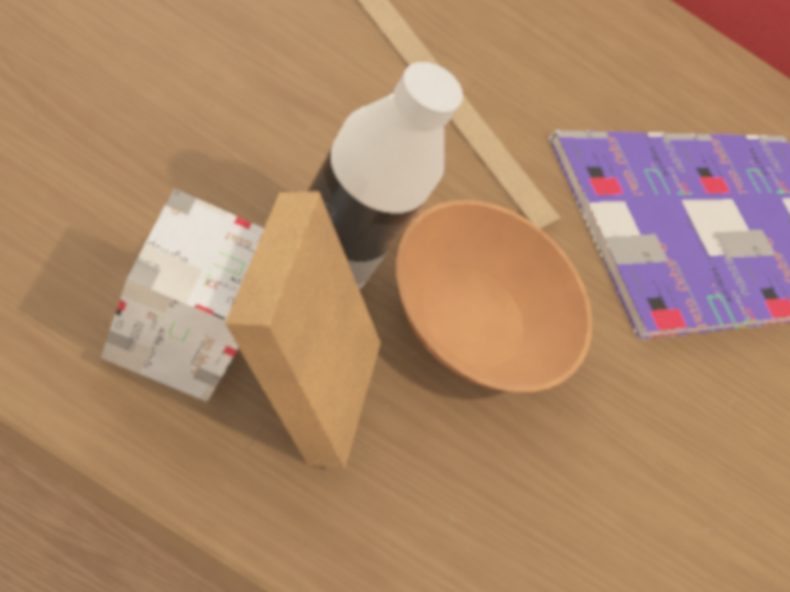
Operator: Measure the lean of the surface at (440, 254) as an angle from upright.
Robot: 51°
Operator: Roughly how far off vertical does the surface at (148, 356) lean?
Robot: 0°
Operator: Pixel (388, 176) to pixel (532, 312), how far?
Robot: 0.18 m
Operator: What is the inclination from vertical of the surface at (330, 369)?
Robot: 37°
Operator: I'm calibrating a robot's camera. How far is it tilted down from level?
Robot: 52°
